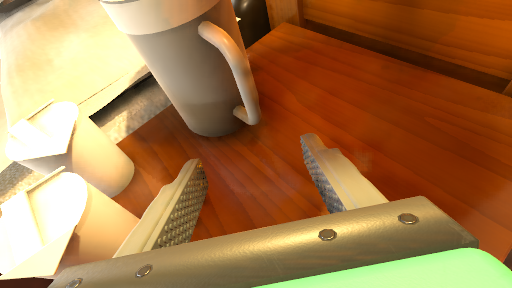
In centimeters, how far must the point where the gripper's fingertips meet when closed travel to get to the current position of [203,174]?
3.8

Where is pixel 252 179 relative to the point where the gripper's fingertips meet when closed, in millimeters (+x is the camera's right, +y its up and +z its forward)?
(-2, -31, 121)

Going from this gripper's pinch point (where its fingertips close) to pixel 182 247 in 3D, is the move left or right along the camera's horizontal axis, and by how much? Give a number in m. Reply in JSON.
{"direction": "left", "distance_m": 0.020}

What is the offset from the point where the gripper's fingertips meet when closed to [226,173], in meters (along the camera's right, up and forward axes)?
(-0.036, -0.025, 0.135)

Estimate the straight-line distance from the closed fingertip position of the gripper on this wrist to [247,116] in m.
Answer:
0.122

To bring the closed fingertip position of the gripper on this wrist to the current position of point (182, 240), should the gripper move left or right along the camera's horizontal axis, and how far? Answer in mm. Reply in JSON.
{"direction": "left", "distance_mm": 34}

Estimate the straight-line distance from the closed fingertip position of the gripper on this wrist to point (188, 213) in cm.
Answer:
6.4

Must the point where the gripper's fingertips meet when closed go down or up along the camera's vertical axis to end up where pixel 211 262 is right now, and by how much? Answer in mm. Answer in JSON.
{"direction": "down", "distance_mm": 18}

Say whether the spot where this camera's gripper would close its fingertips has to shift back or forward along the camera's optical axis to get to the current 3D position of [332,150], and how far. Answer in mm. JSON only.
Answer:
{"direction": "back", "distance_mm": 45}

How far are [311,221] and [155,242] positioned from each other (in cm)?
6.5

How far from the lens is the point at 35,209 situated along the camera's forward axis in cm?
20.6

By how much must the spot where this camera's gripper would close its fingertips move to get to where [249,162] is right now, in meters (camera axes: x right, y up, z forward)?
(-0.006, -0.011, 0.137)

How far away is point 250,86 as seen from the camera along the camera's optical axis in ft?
0.811

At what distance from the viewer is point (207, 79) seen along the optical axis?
0.913 feet

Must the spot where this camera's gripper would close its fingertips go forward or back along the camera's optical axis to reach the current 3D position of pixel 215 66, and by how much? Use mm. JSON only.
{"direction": "forward", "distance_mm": 87}

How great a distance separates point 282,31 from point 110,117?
0.362 metres

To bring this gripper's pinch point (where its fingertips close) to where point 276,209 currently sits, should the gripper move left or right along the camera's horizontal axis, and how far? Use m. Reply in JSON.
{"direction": "right", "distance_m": 0.025}

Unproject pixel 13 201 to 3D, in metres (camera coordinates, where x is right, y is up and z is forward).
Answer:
(-0.202, -0.048, 0.209)

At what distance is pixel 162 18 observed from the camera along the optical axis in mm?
218

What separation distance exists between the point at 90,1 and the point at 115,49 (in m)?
0.270
